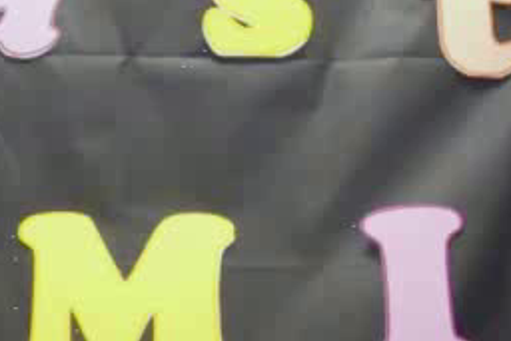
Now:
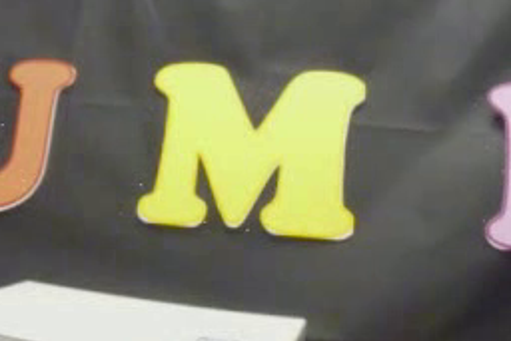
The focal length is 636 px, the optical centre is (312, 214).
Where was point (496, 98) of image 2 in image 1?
[369, 226]
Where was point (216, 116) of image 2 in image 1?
[84, 268]
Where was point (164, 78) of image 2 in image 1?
[27, 230]
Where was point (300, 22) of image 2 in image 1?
[161, 162]
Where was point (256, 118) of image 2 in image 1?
[125, 267]
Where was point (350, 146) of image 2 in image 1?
[223, 289]
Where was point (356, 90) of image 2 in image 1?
[224, 231]
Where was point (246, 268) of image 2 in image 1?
out of view
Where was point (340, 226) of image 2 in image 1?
out of view
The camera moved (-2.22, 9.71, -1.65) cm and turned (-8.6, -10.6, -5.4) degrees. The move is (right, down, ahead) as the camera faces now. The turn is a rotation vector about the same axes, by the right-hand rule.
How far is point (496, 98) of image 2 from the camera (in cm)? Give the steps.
Same point in image 1: (369, 226)
Lens distortion: too large to triangulate
Estimated depth ≈ 96.5 cm
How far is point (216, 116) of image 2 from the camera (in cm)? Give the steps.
Same point in image 1: (84, 268)
Lens distortion: too large to triangulate
Estimated depth ≈ 100.8 cm
